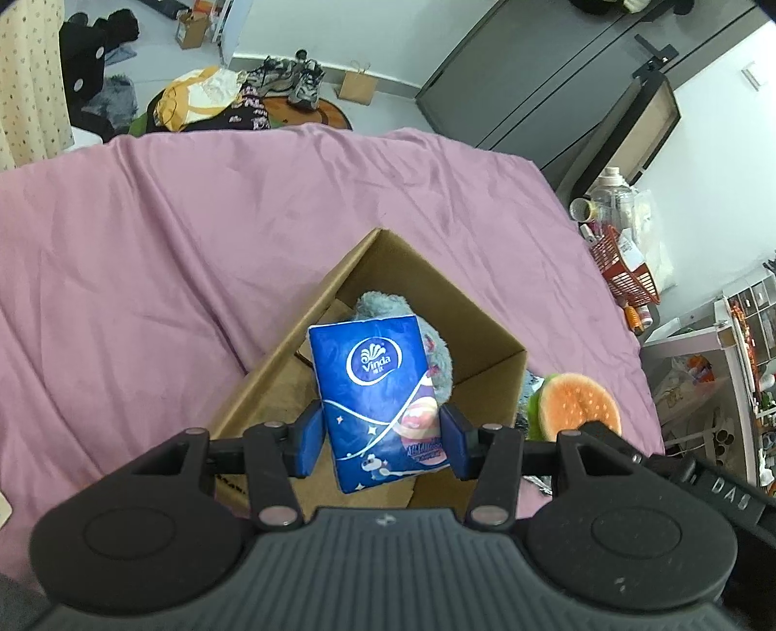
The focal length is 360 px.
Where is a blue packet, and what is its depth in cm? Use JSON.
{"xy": [381, 410], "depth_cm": 13.6}
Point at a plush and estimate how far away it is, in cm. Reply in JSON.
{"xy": [376, 303], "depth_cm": 25.6}
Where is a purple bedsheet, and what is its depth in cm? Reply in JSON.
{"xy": [157, 261], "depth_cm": 24.2}
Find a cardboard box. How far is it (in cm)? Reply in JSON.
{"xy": [489, 360], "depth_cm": 28.7}
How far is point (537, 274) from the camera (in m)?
0.486
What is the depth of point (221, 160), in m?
0.299
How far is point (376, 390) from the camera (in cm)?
13.8
